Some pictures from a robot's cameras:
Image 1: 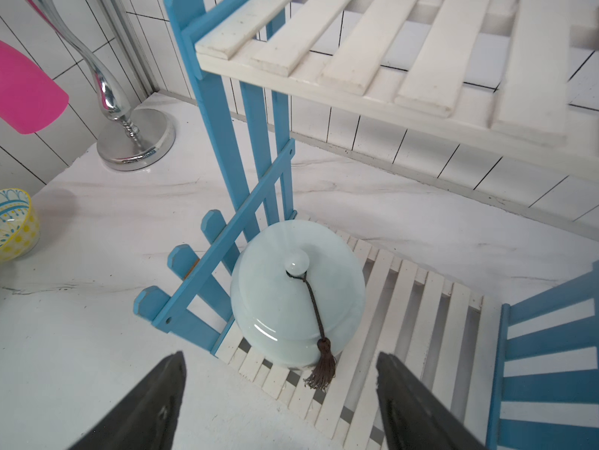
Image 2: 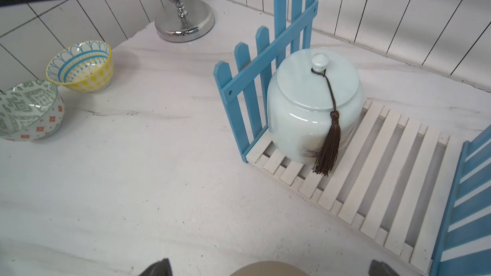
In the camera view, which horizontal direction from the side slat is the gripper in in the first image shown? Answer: Left
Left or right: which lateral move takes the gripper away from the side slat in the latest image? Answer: Left
